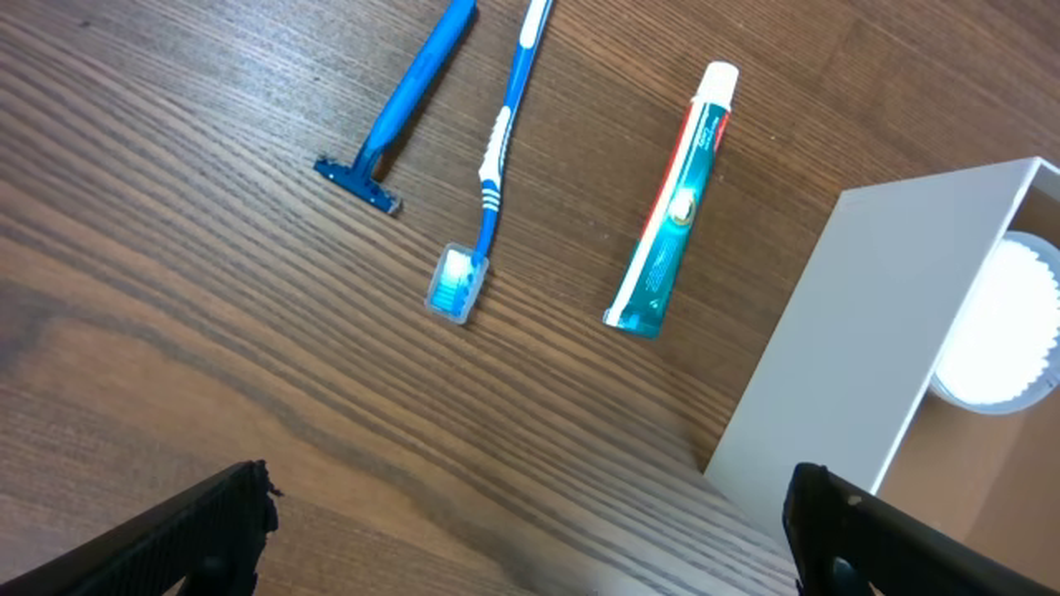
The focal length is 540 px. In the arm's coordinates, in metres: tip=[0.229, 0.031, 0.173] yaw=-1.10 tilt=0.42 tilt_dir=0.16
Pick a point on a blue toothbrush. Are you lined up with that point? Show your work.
Blue toothbrush: at (461, 267)
Going straight down, the gripper lands at: (479, 343)
Error right in the image: about -0.010 m
Error up in the image: about 0.040 m
Image right, in the arm's axes = (cos(yaw), sin(yaw)) = (cos(-1.10), sin(-1.10)) = (0.454, -0.891)
Image up, in the arm's axes = (-sin(yaw), cos(yaw)) = (0.891, 0.454)
Move = error right * image right + error up * image up = -0.010 * (0.454, -0.891) + 0.040 * (0.891, 0.454) = (0.031, 0.027) m
Target = tip + move = (0.229, 0.031) + (0.031, 0.027) = (0.260, 0.058) m
Length of the move = sqrt(0.031^2 + 0.027^2) = 0.041 m
Lined up (within 0.02 m)? 0.041 >= 0.02, so no
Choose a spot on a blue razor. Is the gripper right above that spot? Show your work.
Blue razor: at (351, 176)
Going straight down, the gripper lands at: (479, 343)
Error right in the image: about -0.062 m
Error up in the image: about 0.083 m
Image right, in the arm's axes = (cos(yaw), sin(yaw)) = (cos(-1.10), sin(-1.10)) = (0.454, -0.891)
Image up, in the arm's axes = (-sin(yaw), cos(yaw)) = (0.891, 0.454)
Move = error right * image right + error up * image up = -0.062 * (0.454, -0.891) + 0.083 * (0.891, 0.454) = (0.046, 0.093) m
Target = tip + move = (0.229, 0.031) + (0.046, 0.093) = (0.275, 0.124) m
Length of the move = sqrt(0.046^2 + 0.093^2) = 0.104 m
Lined up (within 0.02 m)? 0.104 >= 0.02, so no
